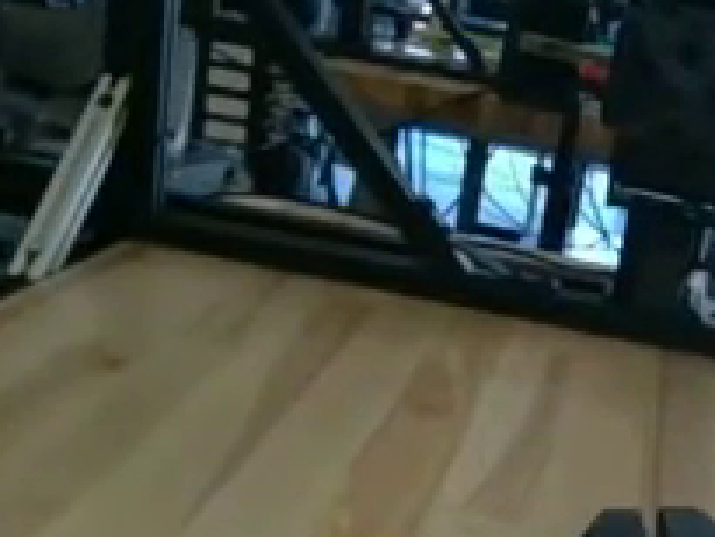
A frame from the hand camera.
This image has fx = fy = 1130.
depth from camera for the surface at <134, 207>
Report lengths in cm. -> Depth: 80.7 centimetres.
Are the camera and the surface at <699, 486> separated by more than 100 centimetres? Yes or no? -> No.
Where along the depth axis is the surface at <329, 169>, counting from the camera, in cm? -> 85.8 centimetres from the camera.
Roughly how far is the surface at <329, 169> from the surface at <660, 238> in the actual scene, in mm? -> Around 257 millimetres, point to point.
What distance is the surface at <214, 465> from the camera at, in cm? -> Estimated at 51.2 centimetres.
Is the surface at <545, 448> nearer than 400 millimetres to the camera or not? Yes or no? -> No.
